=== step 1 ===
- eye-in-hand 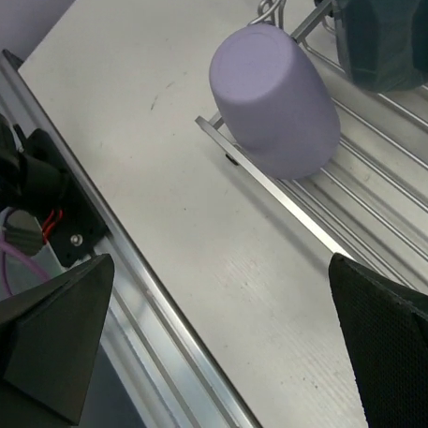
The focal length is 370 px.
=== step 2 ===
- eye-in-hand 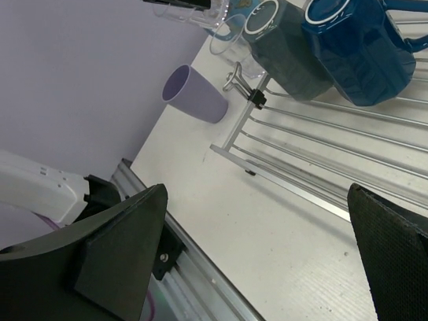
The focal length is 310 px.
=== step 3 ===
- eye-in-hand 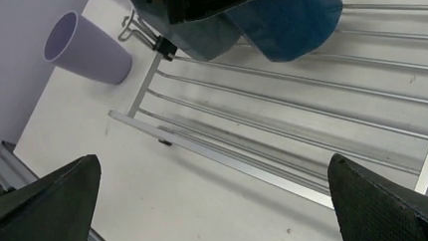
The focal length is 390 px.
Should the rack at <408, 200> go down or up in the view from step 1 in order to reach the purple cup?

up

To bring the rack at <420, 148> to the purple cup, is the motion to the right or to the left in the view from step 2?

left

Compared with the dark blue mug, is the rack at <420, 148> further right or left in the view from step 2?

right

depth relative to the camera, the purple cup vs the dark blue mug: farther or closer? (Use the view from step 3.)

farther

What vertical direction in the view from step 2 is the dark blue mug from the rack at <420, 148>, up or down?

up

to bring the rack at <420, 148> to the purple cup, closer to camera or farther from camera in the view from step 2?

farther

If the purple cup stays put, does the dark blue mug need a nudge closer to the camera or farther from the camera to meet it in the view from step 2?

farther

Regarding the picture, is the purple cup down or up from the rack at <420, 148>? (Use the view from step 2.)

up

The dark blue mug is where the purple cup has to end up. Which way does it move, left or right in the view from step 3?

right

